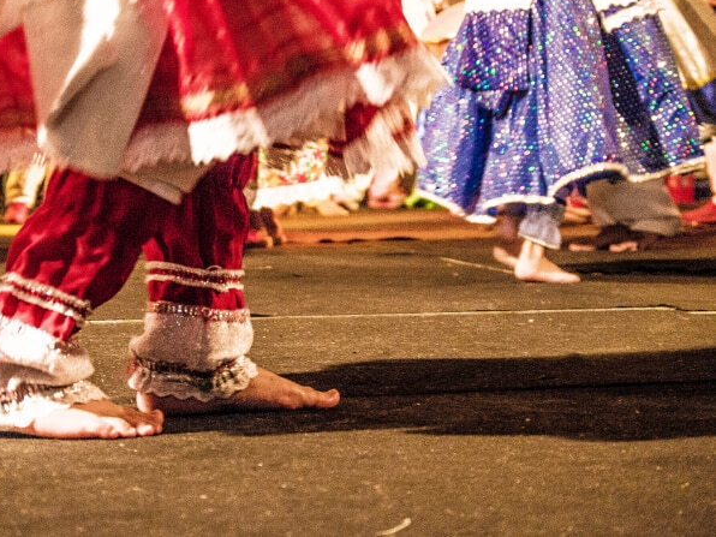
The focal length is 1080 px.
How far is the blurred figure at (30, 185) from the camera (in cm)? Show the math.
Edge pixels: (39, 155), (7, 223)
Real size ≈ 37.8 cm
Size in the image = sqrt((39 - 7)^2 + (223 - 155)^2) = 75 px
Distance = focal length * real size / size in the image = 1080 * 37.8 / 75 = 544.3 cm
